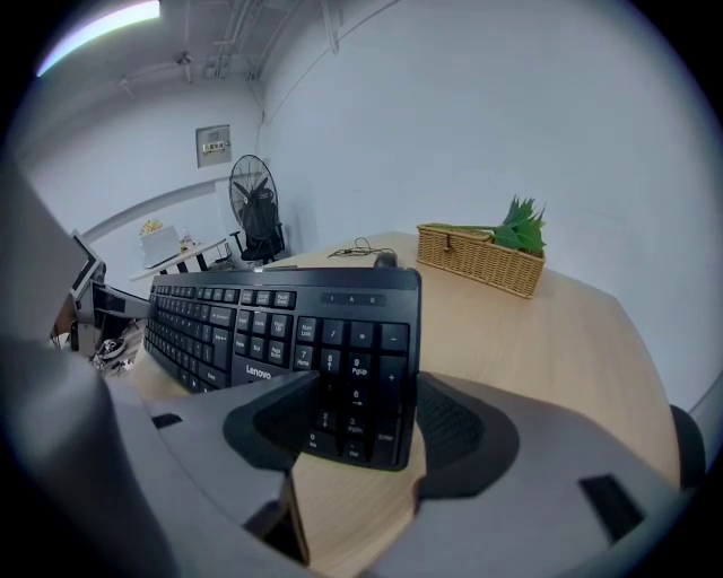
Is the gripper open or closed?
Partly open
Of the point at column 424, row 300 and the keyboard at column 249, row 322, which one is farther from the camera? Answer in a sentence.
Of the two, the keyboard at column 249, row 322 and the point at column 424, row 300, the farther is the point at column 424, row 300.
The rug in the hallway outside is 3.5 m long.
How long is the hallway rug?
The hallway rug is 3.5 m long.
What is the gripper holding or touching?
The gripper is holding a Lenovo keyboard.
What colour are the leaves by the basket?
The leaves are green.
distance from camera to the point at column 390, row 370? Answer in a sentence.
The point at column 390, row 370 has a depth from the camera of 9.0cm.
